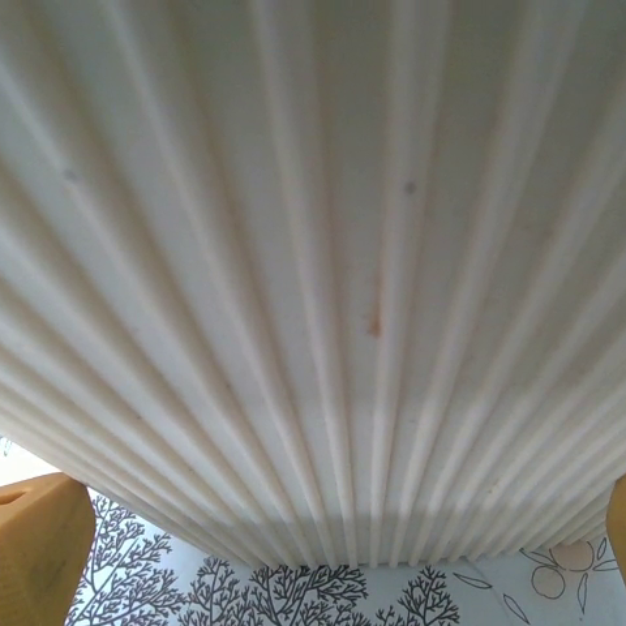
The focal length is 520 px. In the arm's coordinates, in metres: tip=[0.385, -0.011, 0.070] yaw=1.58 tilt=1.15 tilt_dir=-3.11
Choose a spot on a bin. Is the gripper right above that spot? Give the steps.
Bin: pixel (359, 261)
Where the gripper would land: (350, 499)
Offset right in the picture ≈ 0.003 m
Offset up in the picture ≈ 0.003 m
Picture right, in the arm's axes = (cos(yaw), sin(yaw)) = (cos(1.58), sin(1.58)) = (-0.009, 1.000)
Picture up, in the arm's axes = (-sin(yaw), cos(yaw)) = (-1.000, -0.009)
Move = offset right × picture right + offset up × picture up = 0.003 × (-0.009, 1.000) + 0.003 × (-1.000, -0.009) = (-0.003, 0.003) m
Target = tip + move = (0.385, -0.011) + (-0.003, 0.003) = (0.382, -0.008) m
Distance to move = √((-0.003)² + 0.003²) = 0.004 m
Lined up (within 0.02 m)? 0.004 < 0.02, so yes
